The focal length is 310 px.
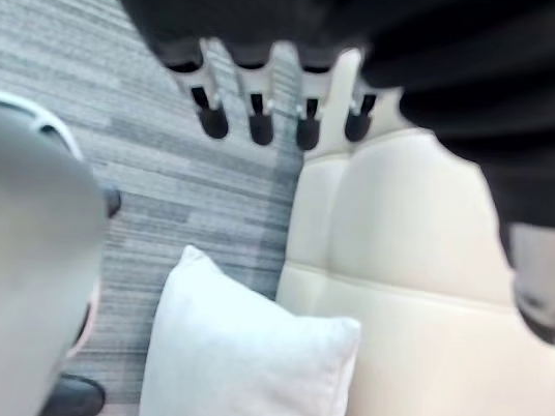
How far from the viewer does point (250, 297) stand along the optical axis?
1.421 ft

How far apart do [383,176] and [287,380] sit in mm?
248

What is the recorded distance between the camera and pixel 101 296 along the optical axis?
1.755ft

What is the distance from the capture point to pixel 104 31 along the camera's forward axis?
54.8cm

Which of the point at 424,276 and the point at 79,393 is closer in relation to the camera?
the point at 424,276

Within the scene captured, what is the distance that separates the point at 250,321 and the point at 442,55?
13.14 inches

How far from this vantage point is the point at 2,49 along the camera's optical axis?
49.5 centimetres

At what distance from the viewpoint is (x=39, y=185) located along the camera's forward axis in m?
0.18

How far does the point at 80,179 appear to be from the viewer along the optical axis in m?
0.21

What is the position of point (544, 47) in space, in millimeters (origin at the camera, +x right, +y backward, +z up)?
(60, -68, 36)

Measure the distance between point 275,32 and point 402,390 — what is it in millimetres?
366

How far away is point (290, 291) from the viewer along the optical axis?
54.1 centimetres

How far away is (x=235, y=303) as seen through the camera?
1.329 feet

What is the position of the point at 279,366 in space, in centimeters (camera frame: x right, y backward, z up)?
(0.2, -28.7, -14.7)

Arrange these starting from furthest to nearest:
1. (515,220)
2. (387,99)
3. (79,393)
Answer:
(79,393) → (387,99) → (515,220)

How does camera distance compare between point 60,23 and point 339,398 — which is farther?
point 60,23

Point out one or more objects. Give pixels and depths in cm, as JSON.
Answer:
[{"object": "floor", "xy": [168, 167], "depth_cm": 58.1}, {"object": "sofa", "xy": [427, 271], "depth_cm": 33.1}]

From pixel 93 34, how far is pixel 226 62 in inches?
8.48
